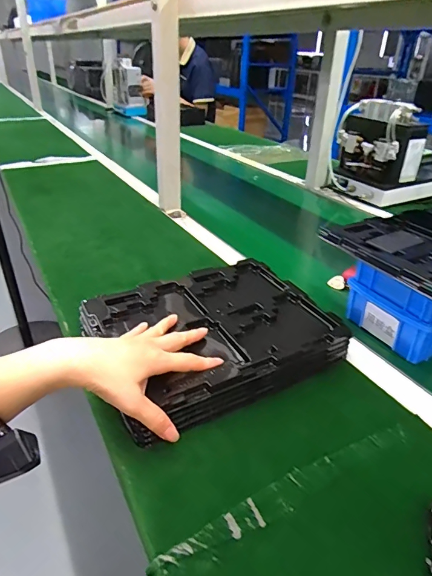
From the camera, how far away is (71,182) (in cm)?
111.3

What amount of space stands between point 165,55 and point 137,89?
154.2 cm

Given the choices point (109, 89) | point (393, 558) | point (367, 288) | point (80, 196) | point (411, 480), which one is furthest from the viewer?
point (109, 89)

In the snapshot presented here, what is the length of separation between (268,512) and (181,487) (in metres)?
0.076

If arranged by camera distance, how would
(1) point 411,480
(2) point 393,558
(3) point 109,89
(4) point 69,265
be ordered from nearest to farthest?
(2) point 393,558
(1) point 411,480
(4) point 69,265
(3) point 109,89

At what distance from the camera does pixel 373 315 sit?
551mm

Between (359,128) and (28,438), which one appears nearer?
(28,438)

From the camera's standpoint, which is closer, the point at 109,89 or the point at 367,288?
the point at 367,288

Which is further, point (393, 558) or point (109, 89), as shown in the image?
point (109, 89)

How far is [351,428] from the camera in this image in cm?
41.6

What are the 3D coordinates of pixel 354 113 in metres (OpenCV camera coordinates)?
(0.361, -0.454, 1.059)

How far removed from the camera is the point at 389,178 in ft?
3.377

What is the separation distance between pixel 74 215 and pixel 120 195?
11.9cm

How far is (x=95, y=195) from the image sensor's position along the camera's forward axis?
3.267 feet

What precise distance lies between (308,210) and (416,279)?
0.782m

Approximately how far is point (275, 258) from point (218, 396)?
92.1 cm

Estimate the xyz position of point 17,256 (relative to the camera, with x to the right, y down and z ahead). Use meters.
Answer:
(-0.642, -0.103, 1.318)

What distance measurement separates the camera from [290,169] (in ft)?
4.819

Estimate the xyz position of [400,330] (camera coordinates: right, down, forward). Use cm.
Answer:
(23.4, 5.4, 51.7)

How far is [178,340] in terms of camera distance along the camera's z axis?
43.9 cm

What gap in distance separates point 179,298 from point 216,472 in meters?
0.254

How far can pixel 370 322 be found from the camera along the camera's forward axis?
55.6 centimetres

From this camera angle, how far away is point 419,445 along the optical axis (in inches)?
15.71
